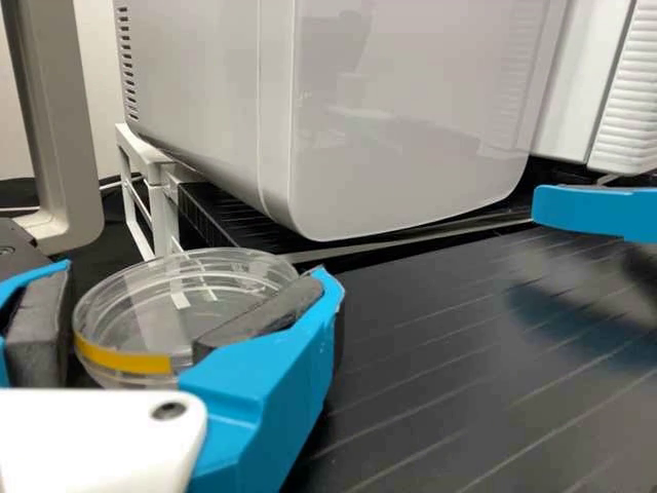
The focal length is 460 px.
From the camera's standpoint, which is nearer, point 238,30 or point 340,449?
point 340,449

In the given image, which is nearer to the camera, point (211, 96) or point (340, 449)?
point (340, 449)

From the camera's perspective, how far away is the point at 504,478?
0.493ft

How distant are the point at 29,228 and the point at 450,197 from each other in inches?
11.43

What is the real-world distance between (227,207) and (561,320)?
254 mm

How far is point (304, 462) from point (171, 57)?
31.8 cm

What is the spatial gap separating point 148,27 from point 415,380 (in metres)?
0.35

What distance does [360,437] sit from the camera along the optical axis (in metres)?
0.16

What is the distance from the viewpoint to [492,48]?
33.0 cm

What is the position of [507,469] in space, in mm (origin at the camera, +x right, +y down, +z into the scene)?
(60, 75, 153)

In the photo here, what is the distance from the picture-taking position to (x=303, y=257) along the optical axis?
0.32m

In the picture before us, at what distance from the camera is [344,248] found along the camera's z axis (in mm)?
336

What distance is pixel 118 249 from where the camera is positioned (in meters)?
0.70

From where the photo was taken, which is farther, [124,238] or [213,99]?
[124,238]

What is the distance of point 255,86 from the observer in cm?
26.8

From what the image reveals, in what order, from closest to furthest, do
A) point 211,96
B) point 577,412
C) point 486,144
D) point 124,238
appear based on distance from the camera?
point 577,412
point 211,96
point 486,144
point 124,238

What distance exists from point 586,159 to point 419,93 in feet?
0.73

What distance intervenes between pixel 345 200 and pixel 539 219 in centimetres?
13.8

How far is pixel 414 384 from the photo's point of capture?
7.52 inches

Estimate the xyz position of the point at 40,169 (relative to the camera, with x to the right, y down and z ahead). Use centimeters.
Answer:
(-17.2, -4.4, 28.0)

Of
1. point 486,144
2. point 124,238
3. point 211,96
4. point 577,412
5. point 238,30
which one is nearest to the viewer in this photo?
point 577,412

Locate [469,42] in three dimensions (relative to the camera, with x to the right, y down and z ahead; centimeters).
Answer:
(9.7, -13.5, 31.2)

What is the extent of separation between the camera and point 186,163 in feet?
1.31
